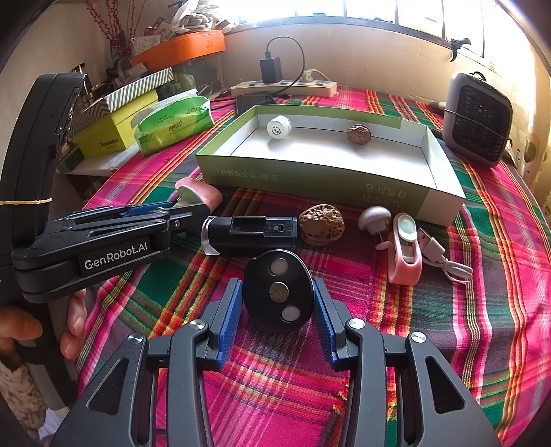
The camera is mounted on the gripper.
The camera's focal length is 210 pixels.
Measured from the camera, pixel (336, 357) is 6.5 cm away.
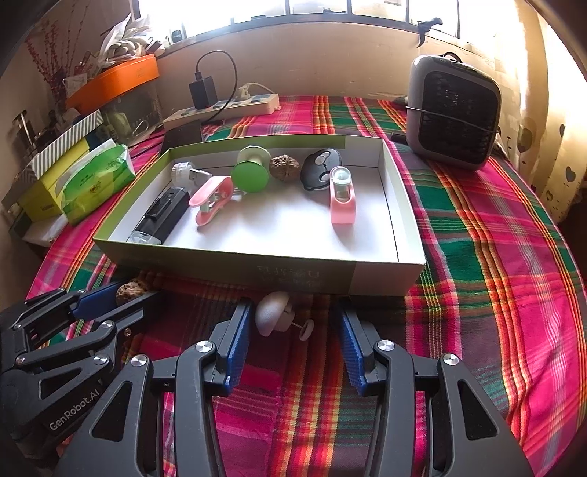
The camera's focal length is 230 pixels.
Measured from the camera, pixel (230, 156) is 22.5 cm away.
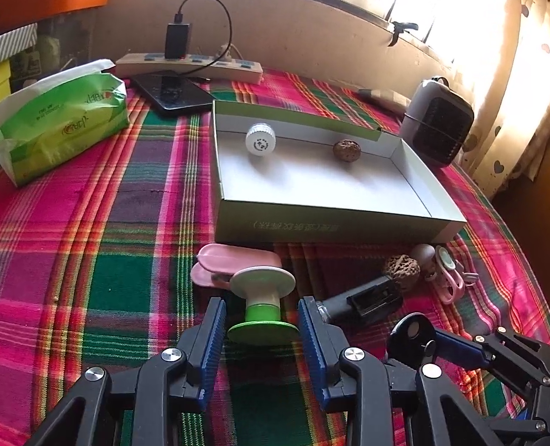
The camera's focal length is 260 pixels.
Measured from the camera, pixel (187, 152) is 21.8 cm away.
